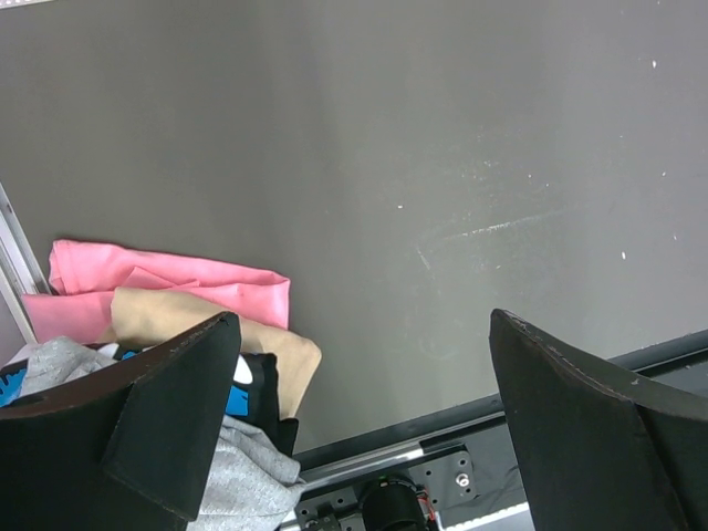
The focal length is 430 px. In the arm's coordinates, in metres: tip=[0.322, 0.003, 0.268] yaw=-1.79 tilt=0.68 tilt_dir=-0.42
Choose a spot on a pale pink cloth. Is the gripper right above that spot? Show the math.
Pale pink cloth: pixel (86, 270)
Going straight down, the gripper lands at: (321, 230)
Gap right in the picture ≈ -0.197 m
Gap up in the picture ≈ -0.026 m
Picture right, in the arm's axes = (cos(yaw), sin(yaw)) = (cos(-1.79), sin(-1.79)) = (-0.217, -0.976)
Picture up, in the arm's axes = (-sin(yaw), cos(yaw)) = (0.976, -0.217)
Move = gap right * picture right + gap up * picture up = -0.197 * (-0.217, -0.976) + (-0.026) * (0.976, -0.217) = (0.017, 0.198) m
Goal = tip + move = (0.322, 0.003) + (0.017, 0.198) = (0.339, 0.201) m
Length of the move = sqrt(0.017^2 + 0.198^2) = 0.199 m
Lined up (within 0.02 m)? 0.199 >= 0.02, so no
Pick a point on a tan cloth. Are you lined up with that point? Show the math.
Tan cloth: pixel (148, 318)
Going straight down, the gripper lands at: (321, 230)
Gap right in the picture ≈ -0.139 m
Gap up in the picture ≈ -0.058 m
Picture right, in the arm's axes = (cos(yaw), sin(yaw)) = (cos(-1.79), sin(-1.79)) = (-0.217, -0.976)
Picture up, in the arm's axes = (-sin(yaw), cos(yaw)) = (0.976, -0.217)
Move = gap right * picture right + gap up * picture up = -0.139 * (-0.217, -0.976) + (-0.058) * (0.976, -0.217) = (-0.026, 0.148) m
Goal = tip + move = (0.322, 0.003) + (-0.026, 0.148) = (0.296, 0.151) m
Length of the move = sqrt((-0.026)^2 + 0.148^2) = 0.150 m
Lined up (within 0.02 m)? 0.150 >= 0.02, so no
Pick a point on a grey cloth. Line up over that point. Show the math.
Grey cloth: pixel (254, 487)
Going straight down, the gripper lands at: (321, 230)
Gap right in the picture ≈ -0.060 m
Gap up in the picture ≈ -0.174 m
Picture right, in the arm's axes = (cos(yaw), sin(yaw)) = (cos(-1.79), sin(-1.79)) = (-0.217, -0.976)
Picture up, in the arm's axes = (-sin(yaw), cos(yaw)) = (0.976, -0.217)
Move = gap right * picture right + gap up * picture up = -0.060 * (-0.217, -0.976) + (-0.174) * (0.976, -0.217) = (-0.157, 0.096) m
Goal = tip + move = (0.322, 0.003) + (-0.157, 0.096) = (0.165, 0.099) m
Length of the move = sqrt((-0.157)^2 + 0.096^2) = 0.184 m
Lined up already (within 0.02 m)? 0.184 >= 0.02, so no
